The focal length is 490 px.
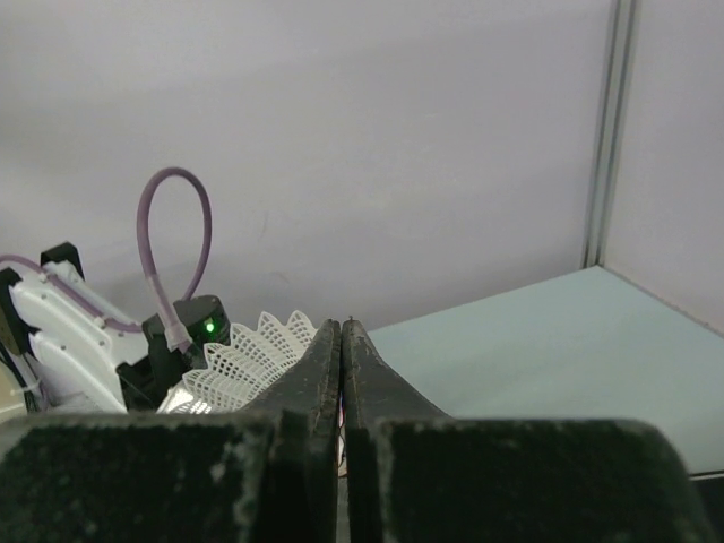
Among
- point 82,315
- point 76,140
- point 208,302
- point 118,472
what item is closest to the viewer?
point 118,472

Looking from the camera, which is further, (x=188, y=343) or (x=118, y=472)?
(x=188, y=343)

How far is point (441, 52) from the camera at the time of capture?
0.72 metres

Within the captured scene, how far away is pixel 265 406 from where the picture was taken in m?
0.08

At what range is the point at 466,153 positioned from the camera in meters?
0.81

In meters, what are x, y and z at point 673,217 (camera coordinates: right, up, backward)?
(0.498, 0.086, -0.793)

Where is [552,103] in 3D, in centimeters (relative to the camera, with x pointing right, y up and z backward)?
(31.4, 27.7, -81.3)

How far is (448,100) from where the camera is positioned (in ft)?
2.48

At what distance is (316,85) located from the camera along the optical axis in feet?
2.24

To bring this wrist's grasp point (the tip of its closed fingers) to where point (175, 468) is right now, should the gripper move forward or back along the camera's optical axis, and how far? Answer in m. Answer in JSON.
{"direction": "back", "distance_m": 0.118}

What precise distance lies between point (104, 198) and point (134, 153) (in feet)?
0.26

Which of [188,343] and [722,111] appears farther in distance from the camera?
[722,111]

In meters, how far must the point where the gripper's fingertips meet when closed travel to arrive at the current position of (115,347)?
0.36

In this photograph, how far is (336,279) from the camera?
0.83 m

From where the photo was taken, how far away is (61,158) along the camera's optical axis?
2.043ft

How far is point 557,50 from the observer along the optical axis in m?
0.77

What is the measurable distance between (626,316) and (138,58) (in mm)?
814

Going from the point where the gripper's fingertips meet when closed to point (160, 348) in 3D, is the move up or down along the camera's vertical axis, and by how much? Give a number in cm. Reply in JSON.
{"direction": "down", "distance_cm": 3.9}

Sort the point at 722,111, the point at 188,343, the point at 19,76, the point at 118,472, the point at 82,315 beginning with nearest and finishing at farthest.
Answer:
the point at 118,472 < the point at 188,343 < the point at 82,315 < the point at 19,76 < the point at 722,111

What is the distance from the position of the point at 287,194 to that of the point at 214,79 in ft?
0.62

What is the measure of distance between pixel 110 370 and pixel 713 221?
2.690 ft

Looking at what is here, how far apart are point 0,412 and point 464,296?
0.80 metres

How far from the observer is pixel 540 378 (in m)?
0.70

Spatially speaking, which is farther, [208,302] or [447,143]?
[447,143]

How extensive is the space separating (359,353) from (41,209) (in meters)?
0.69

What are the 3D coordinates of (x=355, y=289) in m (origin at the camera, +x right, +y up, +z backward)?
(-0.012, -0.031, -0.852)

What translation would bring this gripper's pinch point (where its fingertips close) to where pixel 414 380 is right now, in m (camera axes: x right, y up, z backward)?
(0.083, -0.142, -0.570)
